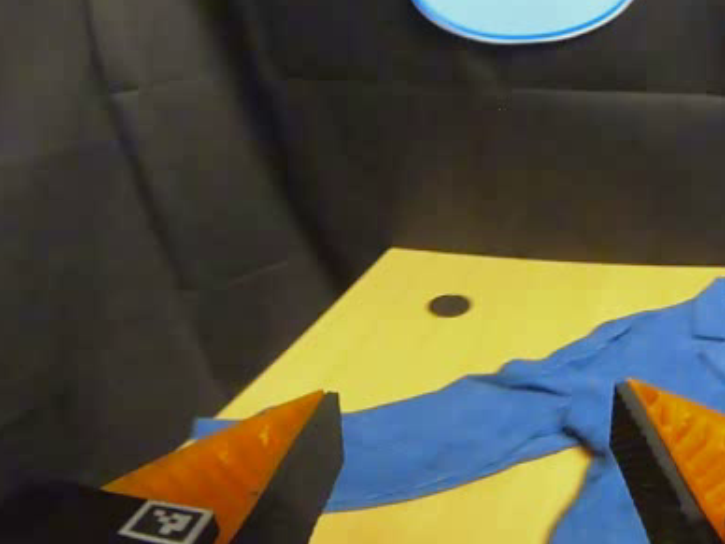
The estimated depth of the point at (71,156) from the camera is 81.1 cm.
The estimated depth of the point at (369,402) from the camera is 61.3 cm.
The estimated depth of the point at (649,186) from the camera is 69.0 cm.
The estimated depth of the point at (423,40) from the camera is 70.5 cm.
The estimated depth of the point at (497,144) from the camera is 75.3 cm.
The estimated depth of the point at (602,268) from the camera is 78.3 cm.
